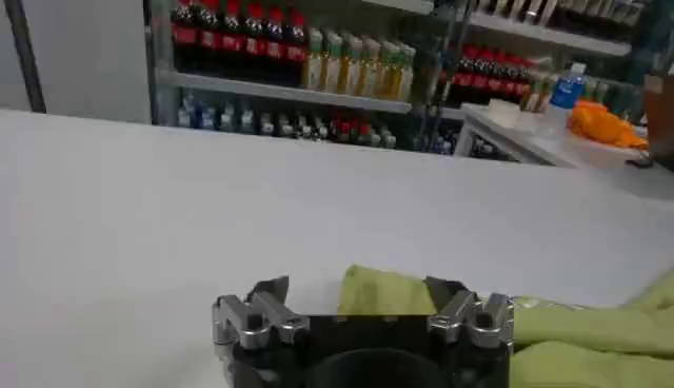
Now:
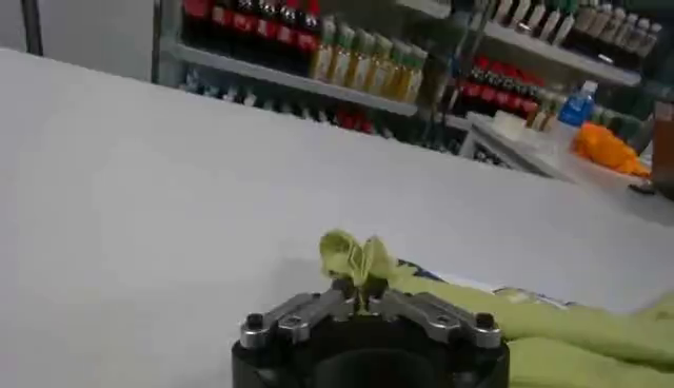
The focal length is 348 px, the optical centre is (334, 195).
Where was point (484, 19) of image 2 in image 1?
[468, 10]
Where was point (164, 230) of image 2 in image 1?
[194, 275]
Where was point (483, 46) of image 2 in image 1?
[470, 36]
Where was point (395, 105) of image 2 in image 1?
[389, 105]
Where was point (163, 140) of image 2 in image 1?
[178, 183]
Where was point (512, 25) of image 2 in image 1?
[496, 12]
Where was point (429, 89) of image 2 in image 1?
[421, 84]
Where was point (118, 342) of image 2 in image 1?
out of view
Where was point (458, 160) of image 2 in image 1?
[456, 160]
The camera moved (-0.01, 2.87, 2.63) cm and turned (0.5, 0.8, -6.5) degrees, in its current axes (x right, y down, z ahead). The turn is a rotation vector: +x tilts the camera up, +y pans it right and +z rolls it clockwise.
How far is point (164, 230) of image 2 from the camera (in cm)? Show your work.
In image 1: (194, 275)
Lens distortion: small
With the camera's turn undone = (194, 275) rotated by (-0.5, -0.8, 6.5) degrees = (180, 262)
Parallax in y = 262 - 230 = 32 px
Pixels from centre = 262 - 195 = 67 px
Depth = (focal length * move down - pixels from centre * move ahead) / parallax = (348 * 2.87 - 67 * 2.63) / 32 = (998.76 - 176.21) / 32 = 822.55 / 32 = 25.7 cm
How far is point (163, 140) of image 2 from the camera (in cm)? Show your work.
In image 1: (178, 183)
Lens distortion: small
With the camera's turn undone = (178, 183) rotated by (-0.5, -0.8, 6.5) degrees = (174, 168)
Parallax in y = 168 - 140 = 28 px
Pixels from centre = 168 - 195 = -27 px
Depth = (focal length * move down - pixels from centre * move ahead) / parallax = (348 * 2.87 - (-27) * 2.63) / 28 = (998.76 - (-71.01)) / 28 = 1069.77 / 28 = 38.2 cm
